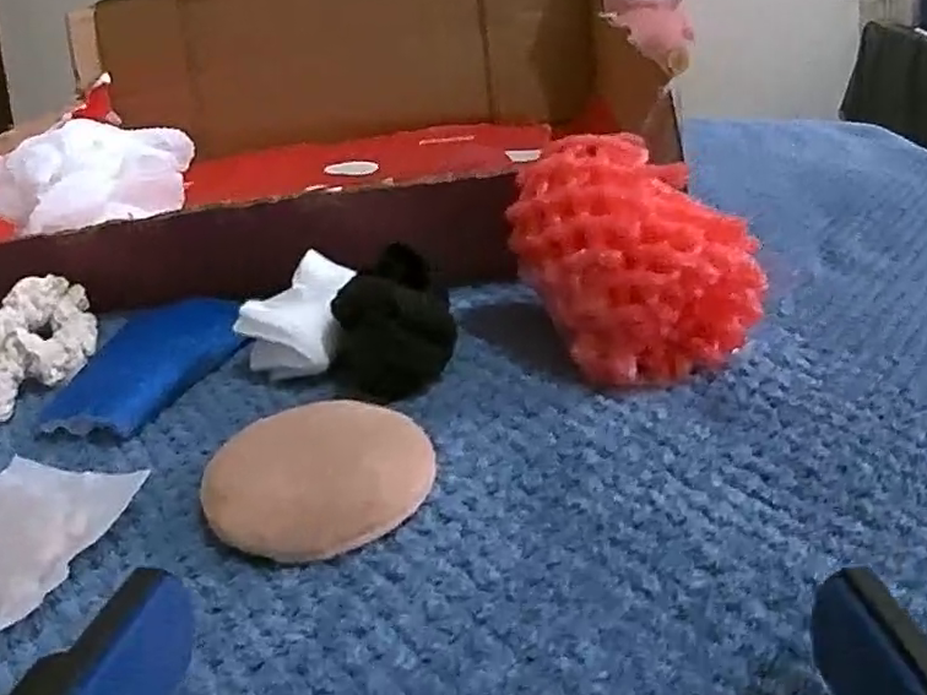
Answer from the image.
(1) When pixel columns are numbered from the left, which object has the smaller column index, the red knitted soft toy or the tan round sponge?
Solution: the tan round sponge
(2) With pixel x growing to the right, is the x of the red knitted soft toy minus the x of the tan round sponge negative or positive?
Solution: positive
